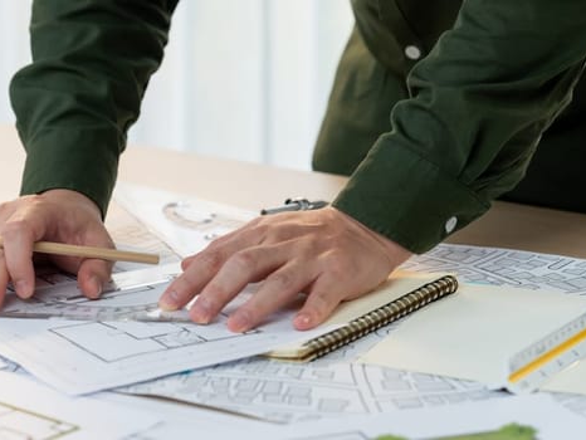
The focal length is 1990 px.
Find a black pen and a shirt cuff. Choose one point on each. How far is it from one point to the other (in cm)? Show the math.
Black pen: pixel (296, 205), depth ≈ 160.9 cm
Shirt cuff: pixel (408, 198), depth ≈ 144.0 cm
Gap across the image ≈ 6.6 cm
Depth gap = 160.9 - 144.0 = 16.9 cm
Distance = sqrt(gap across the image^2 + depth gap^2) = sqrt(6.6^2 + 16.9^2) = 18.1 cm
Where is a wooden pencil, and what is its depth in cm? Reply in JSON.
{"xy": [42, 247], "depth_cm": 146.3}
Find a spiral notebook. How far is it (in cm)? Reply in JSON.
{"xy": [369, 321], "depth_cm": 134.2}
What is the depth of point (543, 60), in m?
1.446
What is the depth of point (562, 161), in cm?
174.3
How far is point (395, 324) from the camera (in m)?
1.358
